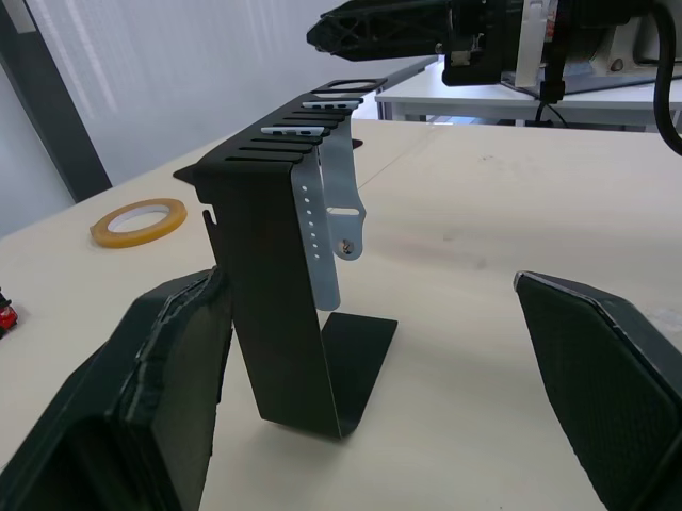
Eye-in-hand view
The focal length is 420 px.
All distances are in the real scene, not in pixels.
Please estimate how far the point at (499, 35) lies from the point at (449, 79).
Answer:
~2.8 centimeters
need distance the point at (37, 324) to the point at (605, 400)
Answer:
~44.2 centimeters
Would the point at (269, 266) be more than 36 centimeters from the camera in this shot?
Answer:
No
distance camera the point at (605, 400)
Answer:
~6.8 centimeters
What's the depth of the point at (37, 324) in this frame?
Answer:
~37.5 centimeters
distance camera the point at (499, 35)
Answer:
~18.4 centimeters
